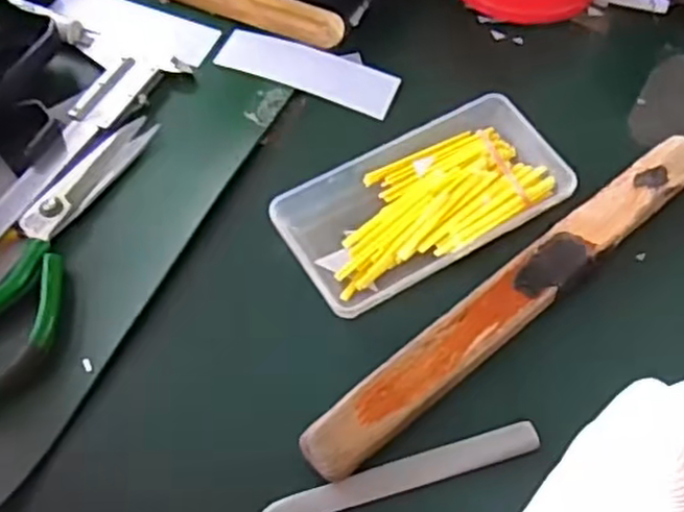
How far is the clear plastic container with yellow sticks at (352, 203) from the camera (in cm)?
38.9
